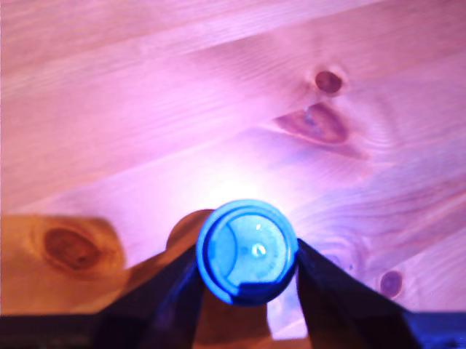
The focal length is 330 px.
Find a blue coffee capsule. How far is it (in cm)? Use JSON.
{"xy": [246, 247], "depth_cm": 11.1}
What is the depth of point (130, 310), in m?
0.079
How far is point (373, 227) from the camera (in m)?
0.170
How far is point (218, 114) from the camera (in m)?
0.165
